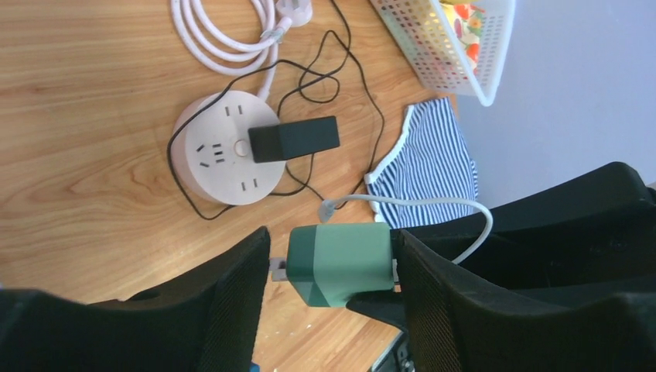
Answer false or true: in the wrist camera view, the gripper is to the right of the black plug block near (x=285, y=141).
True
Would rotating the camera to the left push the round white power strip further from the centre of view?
No
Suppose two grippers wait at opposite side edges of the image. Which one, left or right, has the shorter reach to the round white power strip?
Left
